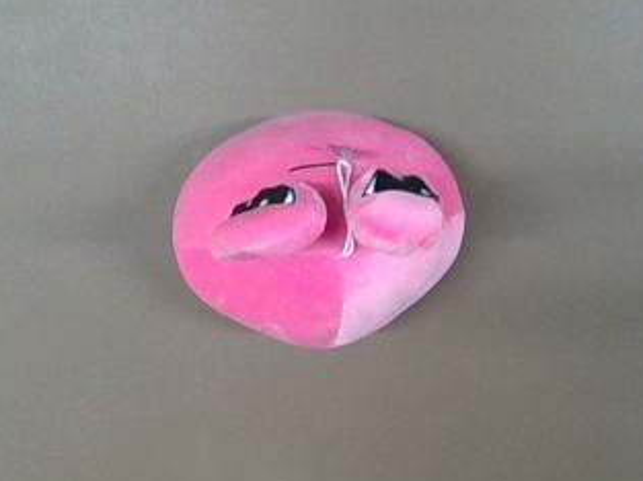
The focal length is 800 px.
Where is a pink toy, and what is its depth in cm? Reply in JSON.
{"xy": [321, 218], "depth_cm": 40.3}
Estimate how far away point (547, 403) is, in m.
0.610
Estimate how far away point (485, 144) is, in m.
0.563
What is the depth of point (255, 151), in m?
0.476
